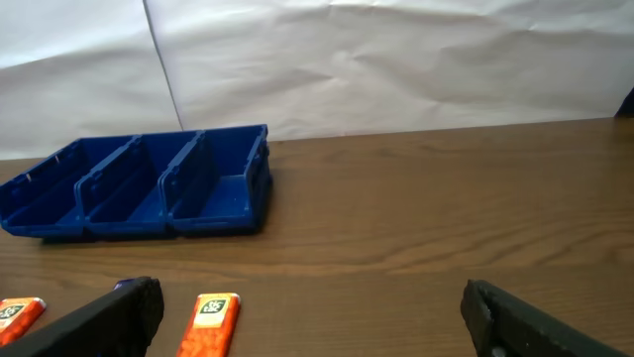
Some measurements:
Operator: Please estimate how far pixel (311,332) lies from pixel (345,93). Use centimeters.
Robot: About 40.0 cm, straight-line.
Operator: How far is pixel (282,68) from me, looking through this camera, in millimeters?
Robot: Approximately 537 mm.
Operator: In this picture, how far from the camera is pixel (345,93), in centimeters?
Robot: 55.4 cm from the camera.
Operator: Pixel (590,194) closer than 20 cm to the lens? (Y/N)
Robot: N
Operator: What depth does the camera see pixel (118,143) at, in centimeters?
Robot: Depth: 48.3 cm.
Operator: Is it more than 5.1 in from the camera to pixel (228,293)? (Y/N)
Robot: Y
